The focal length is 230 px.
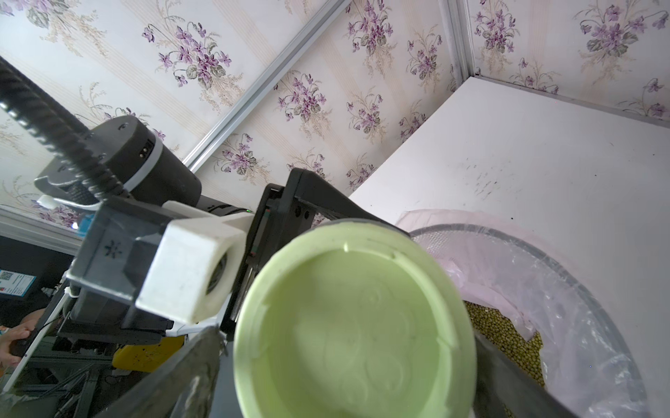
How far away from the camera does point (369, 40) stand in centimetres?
57.8

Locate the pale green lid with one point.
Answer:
[354, 289]

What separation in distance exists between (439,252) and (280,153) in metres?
0.489

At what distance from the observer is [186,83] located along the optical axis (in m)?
0.477

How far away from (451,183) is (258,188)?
518mm

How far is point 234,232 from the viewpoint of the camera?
9.5cm

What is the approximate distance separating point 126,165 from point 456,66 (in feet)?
2.802

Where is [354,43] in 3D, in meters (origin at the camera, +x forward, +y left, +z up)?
(0.568, -0.041, 0.372)

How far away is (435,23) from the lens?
0.626 meters

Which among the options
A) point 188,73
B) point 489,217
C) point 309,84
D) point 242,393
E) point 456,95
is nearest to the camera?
point 242,393

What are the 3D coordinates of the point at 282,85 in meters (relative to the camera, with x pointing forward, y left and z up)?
(0.555, 0.129, 0.269)

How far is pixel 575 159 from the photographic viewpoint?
462 mm

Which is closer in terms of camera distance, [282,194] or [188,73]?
[282,194]

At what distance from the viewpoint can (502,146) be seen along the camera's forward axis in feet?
1.817

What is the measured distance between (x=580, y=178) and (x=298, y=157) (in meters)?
0.622

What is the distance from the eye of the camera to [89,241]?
0.257 ft

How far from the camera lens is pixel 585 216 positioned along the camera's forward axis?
1.360ft

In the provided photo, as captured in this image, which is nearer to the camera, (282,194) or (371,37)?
(282,194)
